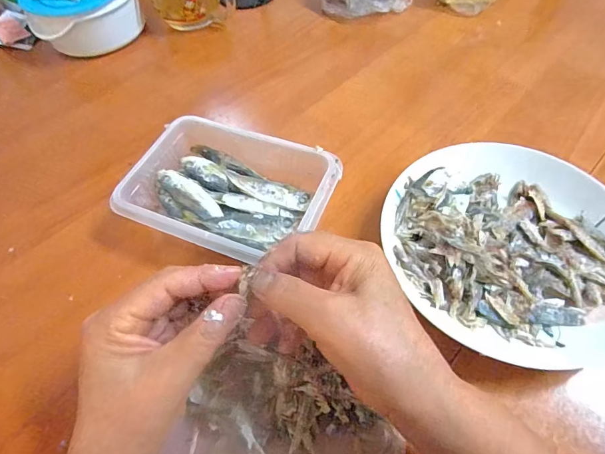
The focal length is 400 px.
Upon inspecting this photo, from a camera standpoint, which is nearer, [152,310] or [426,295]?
[152,310]

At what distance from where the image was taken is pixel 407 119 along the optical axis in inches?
17.67

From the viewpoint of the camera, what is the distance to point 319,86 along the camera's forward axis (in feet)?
1.613

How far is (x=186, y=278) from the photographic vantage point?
0.239 m

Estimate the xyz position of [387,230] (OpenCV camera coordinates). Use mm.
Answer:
(72, 3, 337)

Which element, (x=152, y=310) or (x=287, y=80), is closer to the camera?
(x=152, y=310)

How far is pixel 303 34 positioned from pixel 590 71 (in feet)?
1.232

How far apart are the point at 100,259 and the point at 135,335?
7.31 inches

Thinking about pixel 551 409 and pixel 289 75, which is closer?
pixel 551 409

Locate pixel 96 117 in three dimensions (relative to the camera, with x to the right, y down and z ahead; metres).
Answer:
(-0.258, -0.138, 0.494)

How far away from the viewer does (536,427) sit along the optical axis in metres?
0.281

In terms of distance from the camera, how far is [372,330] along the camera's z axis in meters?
0.203

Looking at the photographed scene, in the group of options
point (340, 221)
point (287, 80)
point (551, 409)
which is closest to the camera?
point (551, 409)

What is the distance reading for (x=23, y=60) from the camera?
59.6 cm

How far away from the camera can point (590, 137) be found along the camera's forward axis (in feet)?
1.380

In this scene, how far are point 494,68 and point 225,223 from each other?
0.395m

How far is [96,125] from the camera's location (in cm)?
48.2

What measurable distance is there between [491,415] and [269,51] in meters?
0.503

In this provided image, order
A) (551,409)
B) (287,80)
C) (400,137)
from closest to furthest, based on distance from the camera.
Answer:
(551,409) → (400,137) → (287,80)

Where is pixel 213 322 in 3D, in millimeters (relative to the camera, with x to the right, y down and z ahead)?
(-51, 55, 235)

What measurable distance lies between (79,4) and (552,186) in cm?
61.3

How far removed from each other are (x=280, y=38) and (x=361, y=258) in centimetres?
44.9

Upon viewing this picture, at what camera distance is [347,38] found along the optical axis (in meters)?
0.543
